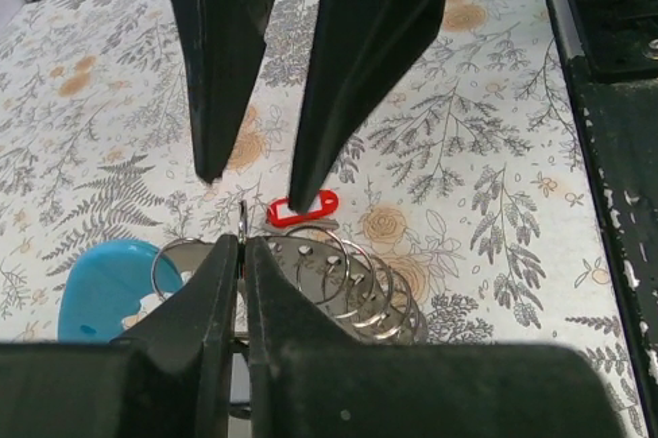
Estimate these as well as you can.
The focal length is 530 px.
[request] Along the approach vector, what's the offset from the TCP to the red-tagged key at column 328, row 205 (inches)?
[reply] ~5.0 in
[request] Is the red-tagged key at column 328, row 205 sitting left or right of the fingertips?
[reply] right
